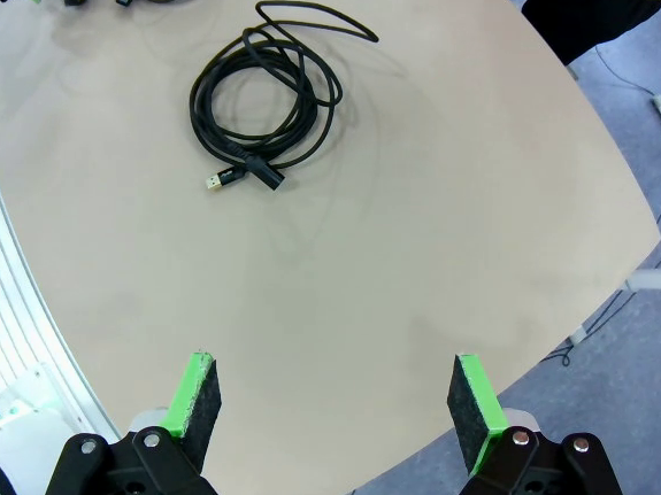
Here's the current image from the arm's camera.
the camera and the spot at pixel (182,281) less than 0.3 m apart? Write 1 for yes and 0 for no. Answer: 0
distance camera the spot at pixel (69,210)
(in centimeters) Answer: 36.0 cm
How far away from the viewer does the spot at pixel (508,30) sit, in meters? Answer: 0.383 m
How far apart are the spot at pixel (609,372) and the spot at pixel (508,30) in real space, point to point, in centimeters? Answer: 138.1 cm
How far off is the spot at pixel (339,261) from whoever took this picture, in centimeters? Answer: 36.3 cm
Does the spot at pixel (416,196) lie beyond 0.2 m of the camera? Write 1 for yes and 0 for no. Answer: 1
